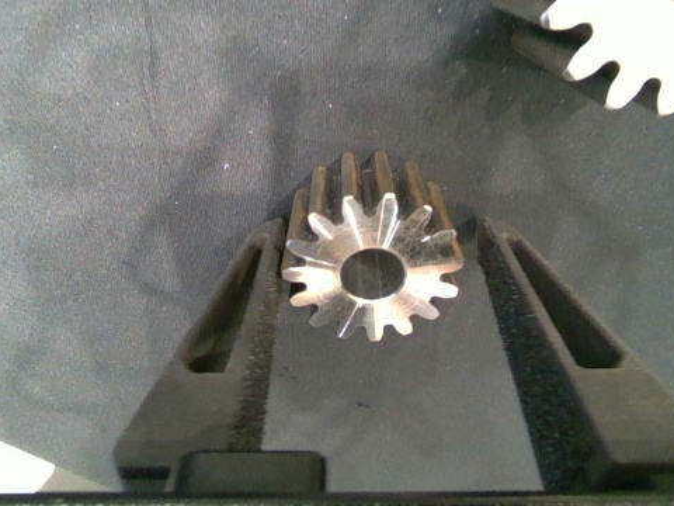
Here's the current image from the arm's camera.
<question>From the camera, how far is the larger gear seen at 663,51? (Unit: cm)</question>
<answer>7.3</answer>
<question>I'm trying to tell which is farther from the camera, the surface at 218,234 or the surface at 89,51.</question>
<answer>surface at 218,234</answer>
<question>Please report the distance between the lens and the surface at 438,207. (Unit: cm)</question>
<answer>10.6</answer>
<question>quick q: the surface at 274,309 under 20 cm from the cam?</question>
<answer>Yes</answer>
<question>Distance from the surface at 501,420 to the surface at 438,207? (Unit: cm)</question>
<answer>10.9</answer>
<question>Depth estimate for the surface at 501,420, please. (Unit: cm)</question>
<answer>17.4</answer>
